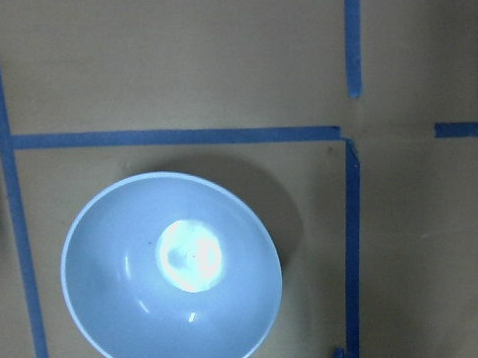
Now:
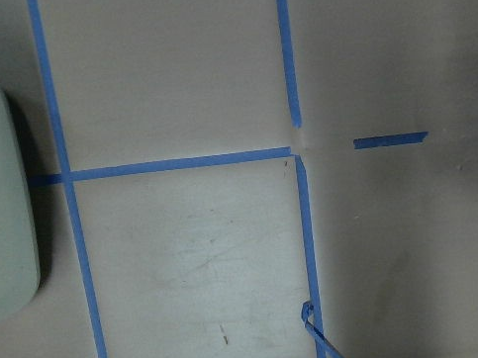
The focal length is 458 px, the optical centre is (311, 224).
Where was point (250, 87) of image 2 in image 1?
[290, 30]
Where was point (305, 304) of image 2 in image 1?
[338, 349]
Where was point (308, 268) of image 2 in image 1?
[347, 301]
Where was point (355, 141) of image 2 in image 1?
[437, 126]
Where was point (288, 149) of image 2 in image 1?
[337, 130]
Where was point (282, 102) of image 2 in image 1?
[335, 57]
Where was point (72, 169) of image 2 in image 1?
[13, 131]
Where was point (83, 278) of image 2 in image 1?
[25, 290]
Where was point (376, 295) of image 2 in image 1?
[438, 343]
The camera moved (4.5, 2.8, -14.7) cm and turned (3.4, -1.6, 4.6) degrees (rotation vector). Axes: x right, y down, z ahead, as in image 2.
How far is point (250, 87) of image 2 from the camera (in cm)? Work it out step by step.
Same point in image 1: (290, 30)
Lens distortion: small
Corrected for the turn = (290, 30) rotated by (-3.4, 1.6, -4.6) degrees = (289, 63)
Disparity in x = 289 - 250 = 39 px
Pixels from centre = 289 - 311 = -22 px
Depth = (focal length * move right - pixels from centre * move ahead) / disparity = (458 * 4.5 - (-22) * (-14.7)) / 39 = (2061 - 323.4) / 39 = 1737.6 / 39 = 44.6 cm
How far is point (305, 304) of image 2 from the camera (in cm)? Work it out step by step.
Same point in image 1: (338, 349)
Lens distortion: small
Corrected for the turn = (338, 349) rotated by (-3.4, 1.6, -4.6) degrees = (363, 376)
Disparity in y = 376 - 304 = 72 px
Pixels from centre = 376 - 224 = 152 px
Depth = (focal length * move down - pixels from centre * move ahead) / disparity = (458 * 2.8 - 152 * (-14.7)) / 72 = (1282.4 - (-2234.4)) / 72 = 3516.8 / 72 = 48.8 cm
